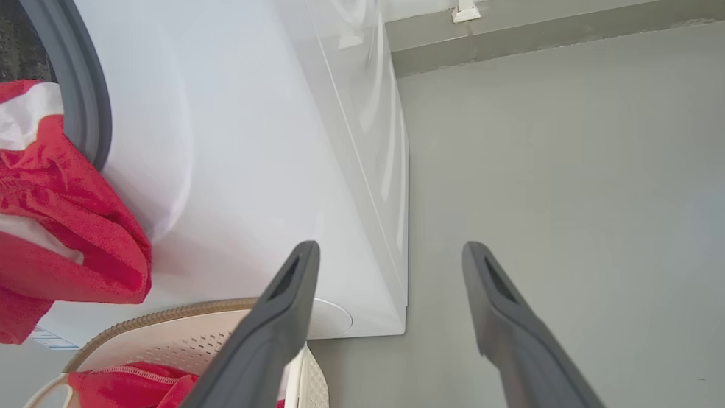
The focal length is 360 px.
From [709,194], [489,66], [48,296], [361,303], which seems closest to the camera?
[48,296]

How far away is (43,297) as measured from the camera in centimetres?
27.2

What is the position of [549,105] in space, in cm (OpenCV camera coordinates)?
(37.6, -19.8, 70.6)

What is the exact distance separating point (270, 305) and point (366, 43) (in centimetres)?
37.6

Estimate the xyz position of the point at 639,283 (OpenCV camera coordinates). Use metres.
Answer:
(0.335, 0.097, 0.422)

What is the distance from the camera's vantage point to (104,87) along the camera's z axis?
25.0 centimetres

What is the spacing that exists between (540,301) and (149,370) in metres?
0.465

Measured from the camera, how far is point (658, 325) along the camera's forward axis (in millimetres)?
386

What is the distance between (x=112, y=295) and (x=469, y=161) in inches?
21.98

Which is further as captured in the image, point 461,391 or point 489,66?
point 489,66

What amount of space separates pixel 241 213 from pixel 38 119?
0.589 feet

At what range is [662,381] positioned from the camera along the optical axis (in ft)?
1.147

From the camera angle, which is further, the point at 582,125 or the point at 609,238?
the point at 582,125

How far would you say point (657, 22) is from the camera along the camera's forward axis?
0.777 m

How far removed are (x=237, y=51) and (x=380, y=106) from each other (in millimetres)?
245

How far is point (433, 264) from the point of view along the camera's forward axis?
1.730 feet

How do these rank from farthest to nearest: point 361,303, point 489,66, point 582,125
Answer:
point 489,66 > point 582,125 > point 361,303

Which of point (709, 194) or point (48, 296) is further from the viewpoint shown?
point (709, 194)

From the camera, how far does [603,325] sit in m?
0.404

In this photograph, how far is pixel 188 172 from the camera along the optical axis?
279mm

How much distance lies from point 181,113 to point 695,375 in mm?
523

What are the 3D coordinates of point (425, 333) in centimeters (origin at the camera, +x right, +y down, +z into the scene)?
(7.9, 16.2, 45.7)

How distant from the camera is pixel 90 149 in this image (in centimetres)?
28.8
